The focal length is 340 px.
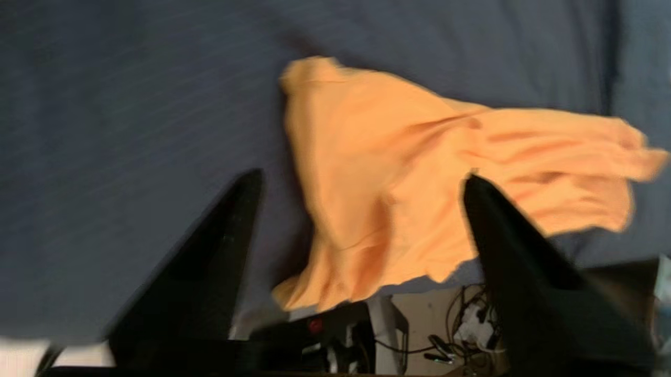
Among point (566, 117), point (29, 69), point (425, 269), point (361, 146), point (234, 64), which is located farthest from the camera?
point (566, 117)

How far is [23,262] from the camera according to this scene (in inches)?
6.37

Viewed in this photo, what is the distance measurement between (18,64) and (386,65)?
0.216 metres

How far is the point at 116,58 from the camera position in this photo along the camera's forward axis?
160 millimetres

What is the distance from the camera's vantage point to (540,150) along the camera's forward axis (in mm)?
378

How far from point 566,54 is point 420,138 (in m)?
0.280

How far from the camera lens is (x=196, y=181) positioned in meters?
0.188

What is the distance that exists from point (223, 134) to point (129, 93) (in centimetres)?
4.8

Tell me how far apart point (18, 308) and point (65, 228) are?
0.049m

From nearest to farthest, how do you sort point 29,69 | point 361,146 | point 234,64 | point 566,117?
point 29,69
point 234,64
point 361,146
point 566,117

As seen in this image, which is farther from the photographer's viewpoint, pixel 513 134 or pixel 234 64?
pixel 513 134

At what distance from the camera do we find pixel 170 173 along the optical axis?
18.0 cm

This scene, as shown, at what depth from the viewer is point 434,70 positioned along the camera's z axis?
30.2cm

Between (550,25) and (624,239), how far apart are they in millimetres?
497

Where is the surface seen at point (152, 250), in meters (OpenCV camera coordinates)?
(-0.102, 0.030, 0.187)

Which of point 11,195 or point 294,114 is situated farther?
point 294,114

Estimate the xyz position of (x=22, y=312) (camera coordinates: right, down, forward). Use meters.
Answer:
(-0.159, 0.059, 0.171)

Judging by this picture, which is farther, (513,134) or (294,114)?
(513,134)

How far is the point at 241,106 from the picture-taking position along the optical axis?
195 millimetres

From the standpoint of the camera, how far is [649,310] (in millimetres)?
1086

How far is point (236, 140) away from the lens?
0.196 metres

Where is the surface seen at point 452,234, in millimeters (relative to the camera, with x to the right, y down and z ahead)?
(108, 37, 321)

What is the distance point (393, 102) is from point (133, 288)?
20.2 centimetres
